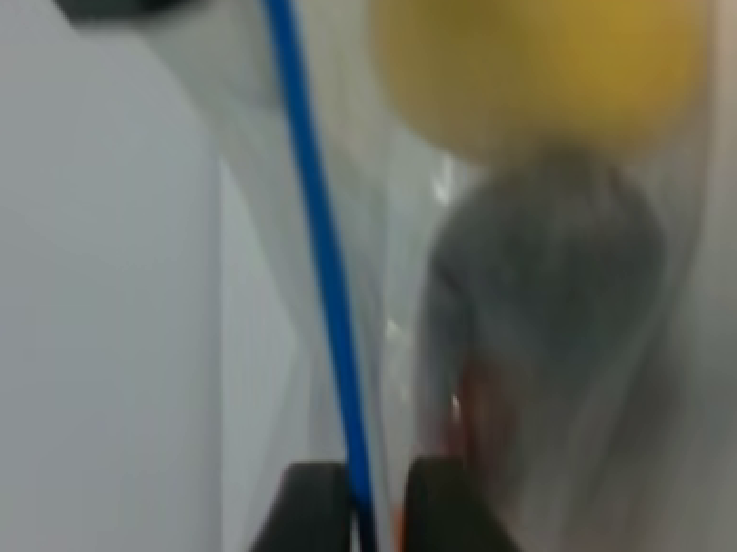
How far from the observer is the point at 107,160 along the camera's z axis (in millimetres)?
555

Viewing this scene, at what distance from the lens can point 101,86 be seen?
550 mm

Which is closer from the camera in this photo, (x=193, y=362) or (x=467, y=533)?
(x=467, y=533)

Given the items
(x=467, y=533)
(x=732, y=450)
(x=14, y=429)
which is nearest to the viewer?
(x=467, y=533)

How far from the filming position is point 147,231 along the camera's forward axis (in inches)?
22.52

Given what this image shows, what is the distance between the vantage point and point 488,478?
0.974ft

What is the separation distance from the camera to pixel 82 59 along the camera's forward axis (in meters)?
0.542

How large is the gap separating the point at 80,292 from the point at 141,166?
0.069 meters

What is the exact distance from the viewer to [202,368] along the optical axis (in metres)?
0.599

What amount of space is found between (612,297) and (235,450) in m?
0.347

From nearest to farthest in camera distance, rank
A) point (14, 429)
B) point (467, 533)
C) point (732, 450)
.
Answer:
point (467, 533) < point (732, 450) < point (14, 429)

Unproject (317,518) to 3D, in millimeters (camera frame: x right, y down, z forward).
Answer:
(-5, 22, 105)

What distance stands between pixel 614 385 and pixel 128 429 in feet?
1.160

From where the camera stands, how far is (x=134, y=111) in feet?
1.843

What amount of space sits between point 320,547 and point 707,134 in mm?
179

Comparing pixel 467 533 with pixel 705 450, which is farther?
pixel 705 450

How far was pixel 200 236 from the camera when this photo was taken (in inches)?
23.32

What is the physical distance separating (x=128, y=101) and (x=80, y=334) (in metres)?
0.115

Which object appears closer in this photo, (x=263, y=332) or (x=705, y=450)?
(x=705, y=450)

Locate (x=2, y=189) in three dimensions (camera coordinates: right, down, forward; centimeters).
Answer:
(-16.6, -3.9, 52.4)

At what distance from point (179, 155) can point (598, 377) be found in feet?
1.149

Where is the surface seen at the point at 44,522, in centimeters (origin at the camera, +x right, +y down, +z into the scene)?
(-15.5, 11.8, 55.5)

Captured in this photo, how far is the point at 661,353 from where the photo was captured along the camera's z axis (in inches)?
10.40
